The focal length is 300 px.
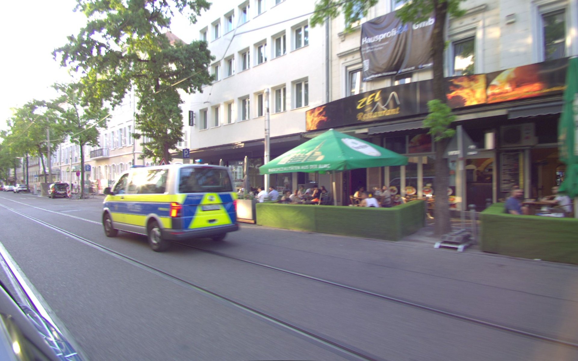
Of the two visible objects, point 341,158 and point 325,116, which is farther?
point 325,116

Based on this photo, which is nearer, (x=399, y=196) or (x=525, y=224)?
(x=525, y=224)

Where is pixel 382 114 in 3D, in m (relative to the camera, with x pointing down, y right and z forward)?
(-2.40, 3.72, 11.38)

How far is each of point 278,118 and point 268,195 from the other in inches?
269

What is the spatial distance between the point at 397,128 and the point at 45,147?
5280cm

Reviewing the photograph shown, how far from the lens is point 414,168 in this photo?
1731 cm

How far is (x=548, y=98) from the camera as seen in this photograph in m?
8.05

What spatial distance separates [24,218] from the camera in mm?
14441

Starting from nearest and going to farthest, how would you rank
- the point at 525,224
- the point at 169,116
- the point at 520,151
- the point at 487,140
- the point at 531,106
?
the point at 525,224
the point at 531,106
the point at 487,140
the point at 520,151
the point at 169,116

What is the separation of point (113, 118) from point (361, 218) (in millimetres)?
38003

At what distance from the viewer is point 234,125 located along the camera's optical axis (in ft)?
68.6

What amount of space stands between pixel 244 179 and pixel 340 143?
3.85m

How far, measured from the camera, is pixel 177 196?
6.12 metres

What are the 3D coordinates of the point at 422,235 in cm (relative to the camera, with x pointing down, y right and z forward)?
(154, 393, 853)

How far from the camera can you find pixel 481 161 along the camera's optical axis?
50.9 ft

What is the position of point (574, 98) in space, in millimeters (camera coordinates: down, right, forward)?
(-1733, 6405, 6627)

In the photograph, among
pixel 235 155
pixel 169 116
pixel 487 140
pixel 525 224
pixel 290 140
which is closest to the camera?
pixel 525 224

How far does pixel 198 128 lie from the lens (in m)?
24.1

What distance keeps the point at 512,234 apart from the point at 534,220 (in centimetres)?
47

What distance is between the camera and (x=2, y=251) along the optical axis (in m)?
7.07

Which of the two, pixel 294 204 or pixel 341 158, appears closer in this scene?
pixel 341 158

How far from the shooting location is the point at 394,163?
10.3 m

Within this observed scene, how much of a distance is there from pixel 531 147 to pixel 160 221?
11.5 m
